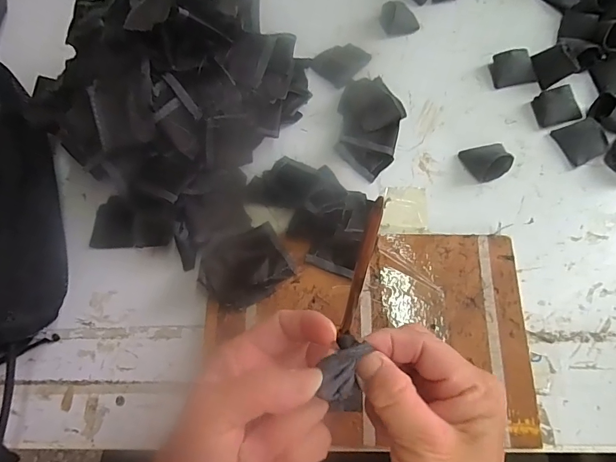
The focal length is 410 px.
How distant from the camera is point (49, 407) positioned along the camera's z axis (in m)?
0.342

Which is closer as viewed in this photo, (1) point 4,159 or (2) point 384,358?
(2) point 384,358

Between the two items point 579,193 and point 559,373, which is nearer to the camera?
point 559,373

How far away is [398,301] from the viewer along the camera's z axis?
1.181 feet

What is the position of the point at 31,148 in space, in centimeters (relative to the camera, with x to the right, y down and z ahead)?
(-25.5, -7.6, 38.4)

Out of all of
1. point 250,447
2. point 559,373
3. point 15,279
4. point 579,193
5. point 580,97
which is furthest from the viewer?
point 580,97

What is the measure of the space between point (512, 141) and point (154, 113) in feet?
1.145

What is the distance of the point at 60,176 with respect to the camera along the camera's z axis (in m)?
0.423

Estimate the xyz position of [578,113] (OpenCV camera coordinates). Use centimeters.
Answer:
(28.1, -12.1, 43.7)

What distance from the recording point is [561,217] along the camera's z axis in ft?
1.317

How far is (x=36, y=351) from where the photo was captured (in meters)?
0.359

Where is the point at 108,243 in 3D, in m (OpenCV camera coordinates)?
(-0.192, 0.012, 0.395)

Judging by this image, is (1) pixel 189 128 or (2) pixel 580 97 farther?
(2) pixel 580 97

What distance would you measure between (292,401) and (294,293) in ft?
0.609

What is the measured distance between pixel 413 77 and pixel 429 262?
8.62 inches

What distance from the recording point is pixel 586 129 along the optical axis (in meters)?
0.416

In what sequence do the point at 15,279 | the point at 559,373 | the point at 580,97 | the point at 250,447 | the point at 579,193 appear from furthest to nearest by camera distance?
1. the point at 580,97
2. the point at 579,193
3. the point at 559,373
4. the point at 15,279
5. the point at 250,447

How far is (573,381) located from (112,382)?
0.393m

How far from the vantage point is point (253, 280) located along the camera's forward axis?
1.139 feet

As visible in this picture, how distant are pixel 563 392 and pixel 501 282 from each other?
102 millimetres

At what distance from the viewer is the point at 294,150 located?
1.420 ft

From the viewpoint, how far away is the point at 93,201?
1.364ft

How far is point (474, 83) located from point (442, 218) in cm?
17.0
